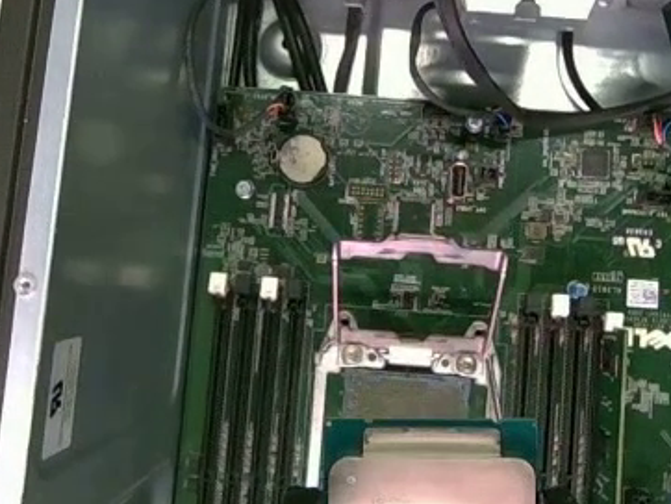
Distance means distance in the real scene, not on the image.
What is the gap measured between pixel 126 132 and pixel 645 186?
20.8cm

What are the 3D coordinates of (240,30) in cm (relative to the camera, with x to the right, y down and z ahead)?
(-4.3, -10.1, 33.2)

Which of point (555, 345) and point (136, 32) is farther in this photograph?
point (555, 345)

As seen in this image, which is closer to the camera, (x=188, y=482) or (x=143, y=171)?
(x=143, y=171)

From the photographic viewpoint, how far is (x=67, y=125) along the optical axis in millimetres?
166

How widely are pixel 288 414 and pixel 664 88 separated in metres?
0.216

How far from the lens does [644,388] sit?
0.295 m

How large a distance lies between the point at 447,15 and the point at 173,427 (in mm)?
193

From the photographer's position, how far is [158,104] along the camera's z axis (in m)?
0.247

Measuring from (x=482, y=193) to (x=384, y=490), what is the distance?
17.9 cm

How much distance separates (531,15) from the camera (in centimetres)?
22.5

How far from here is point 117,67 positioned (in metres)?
0.200

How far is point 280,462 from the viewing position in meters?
0.304

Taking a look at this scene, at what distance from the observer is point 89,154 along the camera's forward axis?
0.609 ft

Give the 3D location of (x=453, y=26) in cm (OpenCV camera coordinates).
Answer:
(4.0, -7.6, 24.1)

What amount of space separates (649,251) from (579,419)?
7.5 cm

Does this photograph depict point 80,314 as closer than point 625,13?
Yes

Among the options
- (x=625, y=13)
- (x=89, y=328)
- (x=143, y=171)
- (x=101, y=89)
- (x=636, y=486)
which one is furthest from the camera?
(x=625, y=13)

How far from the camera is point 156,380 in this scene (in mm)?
281

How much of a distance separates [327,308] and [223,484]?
0.082 metres

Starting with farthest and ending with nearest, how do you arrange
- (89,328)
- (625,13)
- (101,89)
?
1. (625,13)
2. (89,328)
3. (101,89)

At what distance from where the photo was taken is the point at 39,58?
6.51 inches

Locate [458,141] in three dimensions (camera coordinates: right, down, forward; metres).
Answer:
(0.052, -0.047, 0.306)
